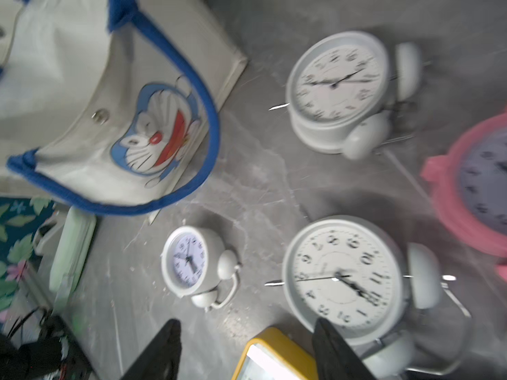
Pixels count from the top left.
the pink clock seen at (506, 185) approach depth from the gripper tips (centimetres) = 9.8
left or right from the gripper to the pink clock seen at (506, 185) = right
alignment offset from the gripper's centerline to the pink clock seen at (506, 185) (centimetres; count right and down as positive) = (20.0, -2.0)
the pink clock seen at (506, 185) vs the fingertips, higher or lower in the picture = higher
